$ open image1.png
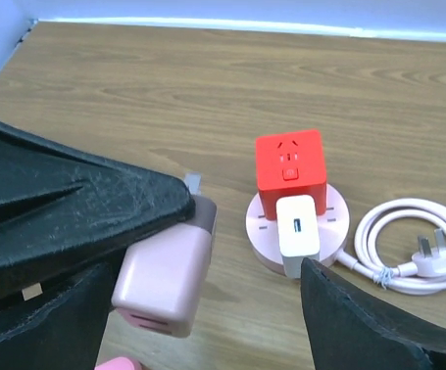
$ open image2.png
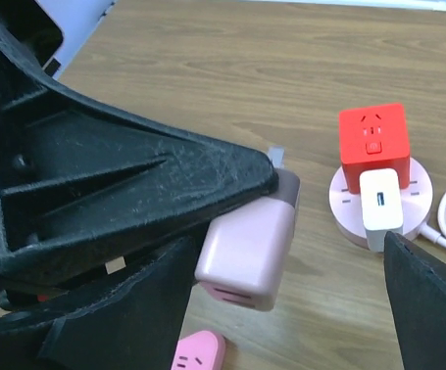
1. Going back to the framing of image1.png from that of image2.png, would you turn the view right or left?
Right
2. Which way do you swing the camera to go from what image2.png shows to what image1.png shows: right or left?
Right
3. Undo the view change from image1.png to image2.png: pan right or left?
Right
